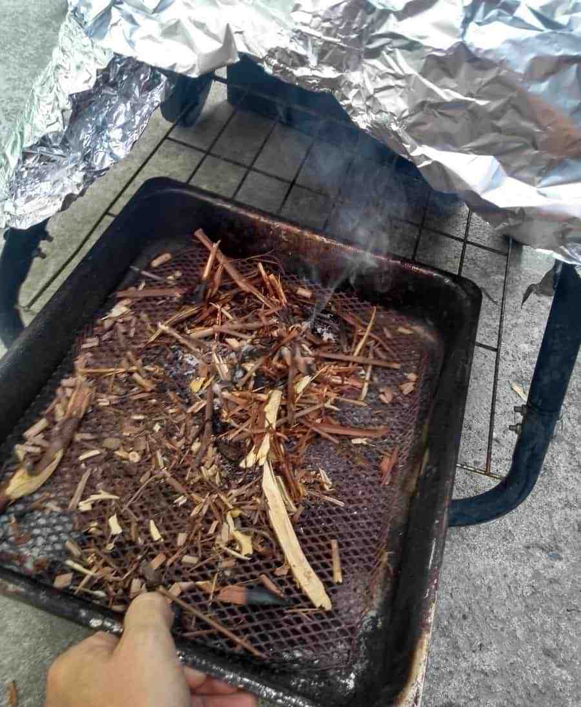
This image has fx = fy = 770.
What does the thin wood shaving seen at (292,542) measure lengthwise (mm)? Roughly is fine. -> 93 millimeters
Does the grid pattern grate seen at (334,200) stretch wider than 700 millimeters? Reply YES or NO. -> NO
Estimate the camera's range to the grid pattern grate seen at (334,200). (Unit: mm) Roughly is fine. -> 744 millimeters
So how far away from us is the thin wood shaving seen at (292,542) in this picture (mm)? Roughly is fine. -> 457 millimeters
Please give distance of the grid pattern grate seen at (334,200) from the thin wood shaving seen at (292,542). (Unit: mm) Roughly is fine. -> 389 millimeters
